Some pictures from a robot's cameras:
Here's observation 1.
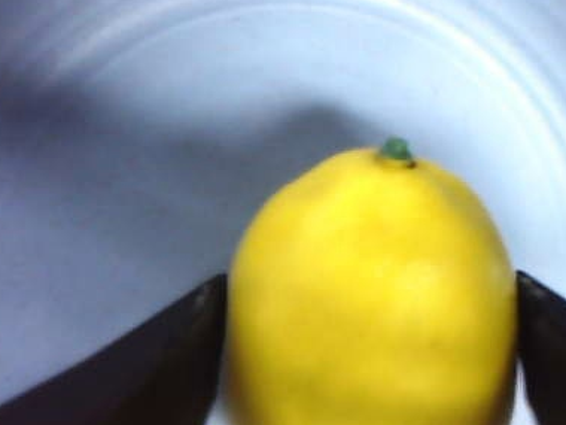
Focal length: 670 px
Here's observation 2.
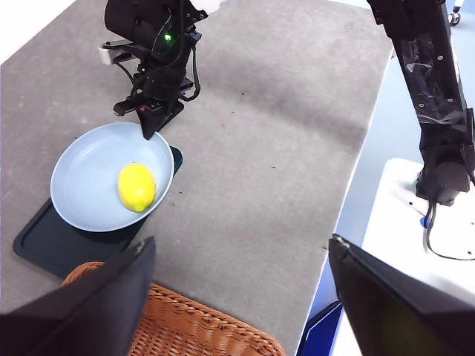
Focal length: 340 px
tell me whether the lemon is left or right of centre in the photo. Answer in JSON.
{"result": "left"}
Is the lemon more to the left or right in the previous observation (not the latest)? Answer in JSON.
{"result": "right"}
